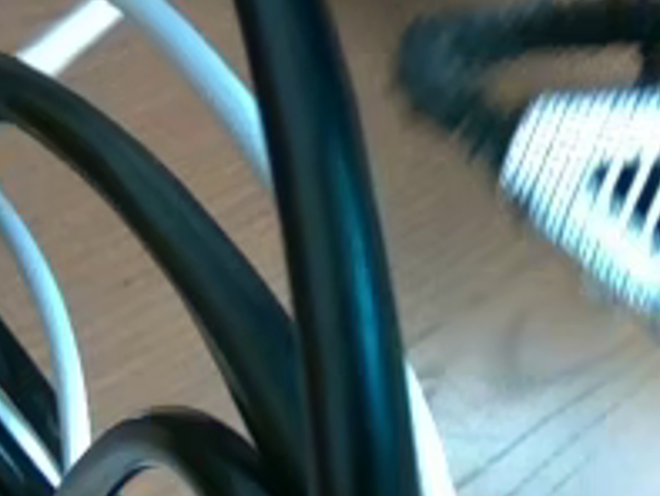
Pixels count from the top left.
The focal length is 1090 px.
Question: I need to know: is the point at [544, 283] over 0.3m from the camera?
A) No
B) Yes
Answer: B) Yes

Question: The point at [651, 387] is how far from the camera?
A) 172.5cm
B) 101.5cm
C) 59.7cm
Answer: C) 59.7cm

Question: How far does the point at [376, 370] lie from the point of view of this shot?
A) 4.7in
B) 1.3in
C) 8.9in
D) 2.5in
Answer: D) 2.5in

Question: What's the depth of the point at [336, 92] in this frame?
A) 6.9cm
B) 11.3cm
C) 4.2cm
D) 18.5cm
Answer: A) 6.9cm

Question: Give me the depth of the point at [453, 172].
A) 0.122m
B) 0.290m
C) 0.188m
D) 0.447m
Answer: D) 0.447m

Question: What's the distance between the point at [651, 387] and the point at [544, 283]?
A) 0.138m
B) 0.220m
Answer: A) 0.138m

